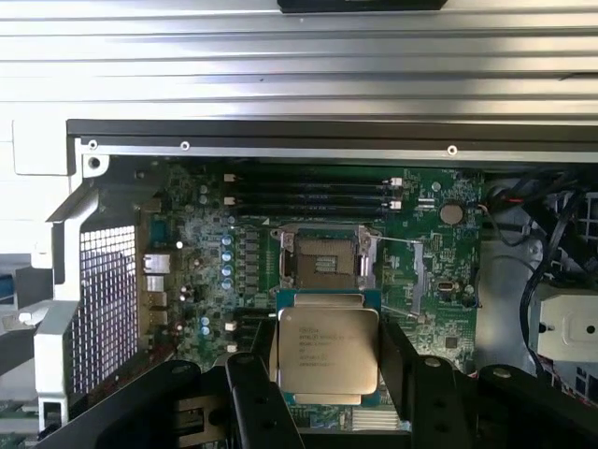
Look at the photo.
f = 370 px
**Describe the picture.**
A black robotic gripper holds a square silvery processor over a green circuit board inside an open computer case, with ridged metal bars along the top.

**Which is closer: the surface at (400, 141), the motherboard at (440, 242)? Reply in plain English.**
The surface at (400, 141) is nearer the lens.

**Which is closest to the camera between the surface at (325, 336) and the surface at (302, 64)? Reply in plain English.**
Looks like the surface at (325, 336).

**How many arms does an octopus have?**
An octopus has eight arms.

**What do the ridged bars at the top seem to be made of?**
They seem to be made of silvery metal, probably aluminium.

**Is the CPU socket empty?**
Yes, the socket on the board has no chip in it.

